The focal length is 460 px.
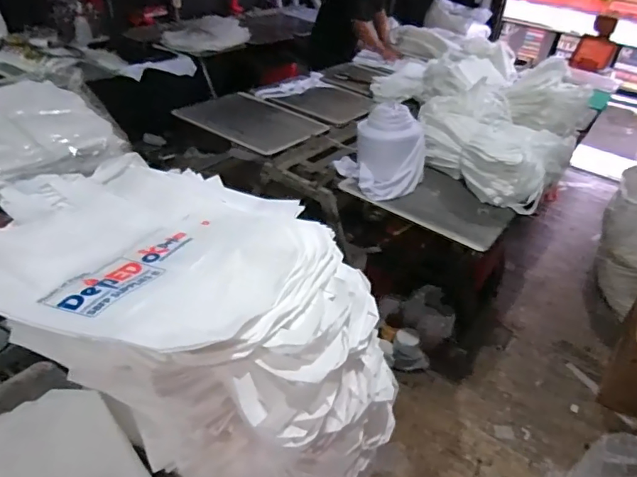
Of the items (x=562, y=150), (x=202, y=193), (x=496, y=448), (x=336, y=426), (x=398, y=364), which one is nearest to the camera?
(x=336, y=426)

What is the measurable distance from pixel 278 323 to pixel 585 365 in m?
2.014

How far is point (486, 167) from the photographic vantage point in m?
1.540

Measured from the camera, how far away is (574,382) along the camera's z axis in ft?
6.652

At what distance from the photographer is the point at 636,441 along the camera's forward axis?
1407mm

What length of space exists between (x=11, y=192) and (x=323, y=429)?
2.265 feet

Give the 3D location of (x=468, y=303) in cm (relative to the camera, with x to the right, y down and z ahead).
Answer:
(71.4, 30.7, 210.6)

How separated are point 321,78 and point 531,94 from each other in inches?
47.90

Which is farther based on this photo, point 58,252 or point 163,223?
point 163,223

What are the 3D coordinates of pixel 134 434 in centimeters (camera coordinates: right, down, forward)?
(-29.8, 32.2, 77.7)

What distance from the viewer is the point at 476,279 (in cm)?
212.3

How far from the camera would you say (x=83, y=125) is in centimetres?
140.8

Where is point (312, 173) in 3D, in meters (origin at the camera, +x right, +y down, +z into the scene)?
(-0.015, -0.251, 1.793)

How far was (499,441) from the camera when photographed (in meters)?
1.733

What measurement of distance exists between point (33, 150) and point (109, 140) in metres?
0.186

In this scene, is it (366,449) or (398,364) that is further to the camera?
(398,364)

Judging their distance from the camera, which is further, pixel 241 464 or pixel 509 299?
pixel 509 299

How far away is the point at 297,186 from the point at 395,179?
375mm

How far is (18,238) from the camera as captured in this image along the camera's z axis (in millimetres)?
733

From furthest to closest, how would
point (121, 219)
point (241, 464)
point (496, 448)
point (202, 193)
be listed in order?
1. point (496, 448)
2. point (202, 193)
3. point (121, 219)
4. point (241, 464)

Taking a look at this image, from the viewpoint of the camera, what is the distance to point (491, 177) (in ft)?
5.158

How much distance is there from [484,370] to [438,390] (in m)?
0.262

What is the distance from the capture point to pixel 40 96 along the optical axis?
147.2cm
